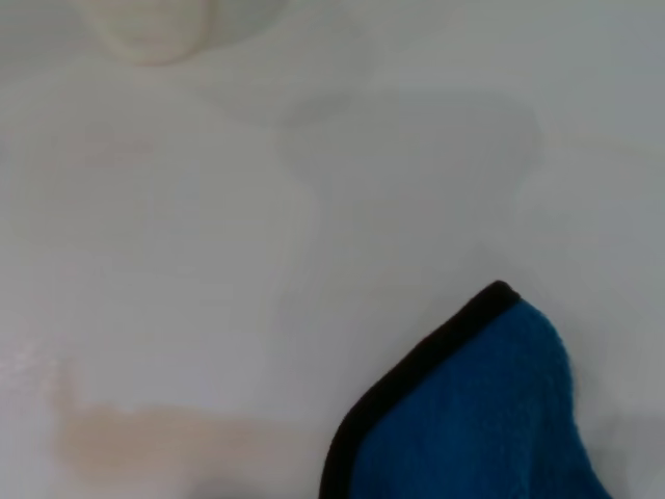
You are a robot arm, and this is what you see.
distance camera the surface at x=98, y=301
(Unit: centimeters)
23.7cm from the camera.

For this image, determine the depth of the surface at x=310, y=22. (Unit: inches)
The surface at x=310, y=22 sits about 11.6in away.

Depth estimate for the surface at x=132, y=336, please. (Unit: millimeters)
Roughly 231mm.

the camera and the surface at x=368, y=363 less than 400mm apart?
Yes.

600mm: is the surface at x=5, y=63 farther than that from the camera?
No.

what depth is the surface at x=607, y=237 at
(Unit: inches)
9.5in or so.

